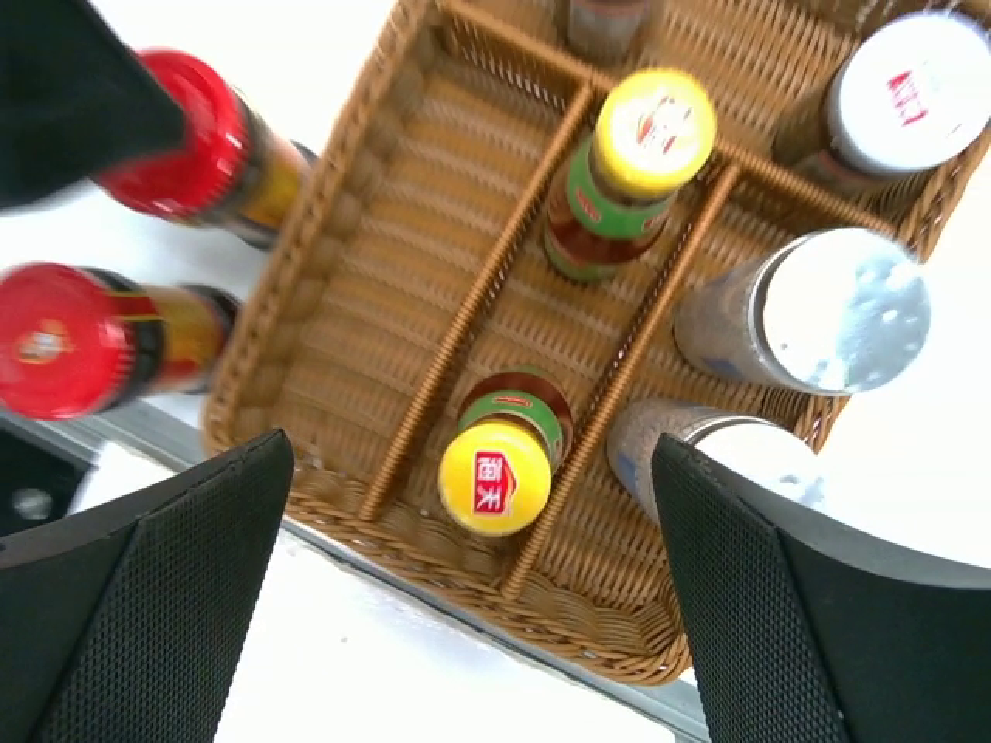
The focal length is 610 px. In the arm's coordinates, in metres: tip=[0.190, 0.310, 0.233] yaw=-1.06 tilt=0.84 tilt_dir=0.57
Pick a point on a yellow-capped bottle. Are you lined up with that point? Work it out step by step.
Yellow-capped bottle: at (511, 445)
Going straight down, the gripper lands at: (481, 432)
Offset right in the image ≈ 0.009 m
Offset up in the image ≈ -0.004 m
Image right, in the arm's axes = (cos(yaw), sin(yaw)) = (cos(-1.06), sin(-1.06)) = (0.489, -0.872)
Image up, in the arm's axes = (-sin(yaw), cos(yaw)) = (0.872, 0.489)
Move = offset right · image right + offset up · image up = 0.009 · (0.489, -0.872) + (-0.004) · (0.872, 0.489) = (0.001, -0.010) m
Target = tip + move = (0.190, 0.310) + (0.001, -0.010) = (0.191, 0.300) m
Distance to move = √(0.001² + (-0.010)²) = 0.010 m
Lined up (within 0.02 m)? 0.010 < 0.02, so yes
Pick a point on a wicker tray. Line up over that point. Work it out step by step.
Wicker tray: at (408, 287)
Going straight down, the gripper lands at: (481, 432)
Offset right in the image ≈ -0.062 m
Offset up in the image ≈ 0.061 m
Image right, in the arm's axes = (cos(yaw), sin(yaw)) = (cos(-1.06), sin(-1.06)) = (0.489, -0.872)
Image up, in the arm's axes = (-sin(yaw), cos(yaw)) = (0.872, 0.489)
Move = offset right · image right + offset up · image up = -0.062 · (0.489, -0.872) + 0.061 · (0.872, 0.489) = (0.023, 0.084) m
Target = tip + move = (0.190, 0.310) + (0.023, 0.084) = (0.213, 0.394) m
Distance to move = √(0.023² + 0.084²) = 0.087 m
Lined up already (within 0.02 m)? 0.087 ≥ 0.02, so no
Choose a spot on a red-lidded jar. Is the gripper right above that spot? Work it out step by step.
Red-lidded jar: at (95, 341)
Going straight down, the gripper lands at: (481, 432)
Offset right in the image ≈ -0.164 m
Offset up in the image ≈ 0.026 m
Image right, in the arm's axes = (cos(yaw), sin(yaw)) = (cos(-1.06), sin(-1.06)) = (0.489, -0.872)
Image up, in the arm's axes = (-sin(yaw), cos(yaw)) = (0.872, 0.489)
Move = offset right · image right + offset up · image up = -0.164 · (0.489, -0.872) + 0.026 · (0.872, 0.489) = (-0.058, 0.156) m
Target = tip + move = (0.190, 0.310) + (-0.058, 0.156) = (0.132, 0.466) m
Distance to move = √((-0.058)² + 0.156²) = 0.166 m
Lined up (within 0.02 m)? 0.166 ≥ 0.02, so no
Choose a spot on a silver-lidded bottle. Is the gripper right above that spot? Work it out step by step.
Silver-lidded bottle: at (827, 316)
Going straight down, the gripper lands at: (481, 432)
Offset right in the image ≈ 0.115 m
Offset up in the image ≈ 0.036 m
Image right, in the arm's axes = (cos(yaw), sin(yaw)) = (cos(-1.06), sin(-1.06)) = (0.489, -0.872)
Image up, in the arm's axes = (-sin(yaw), cos(yaw)) = (0.872, 0.489)
Move = offset right · image right + offset up · image up = 0.115 · (0.489, -0.872) + 0.036 · (0.872, 0.489) = (0.088, -0.083) m
Target = tip + move = (0.190, 0.310) + (0.088, -0.083) = (0.278, 0.227) m
Distance to move = √(0.088² + (-0.083)²) = 0.121 m
Lined up (within 0.02 m)? 0.121 ≥ 0.02, so no
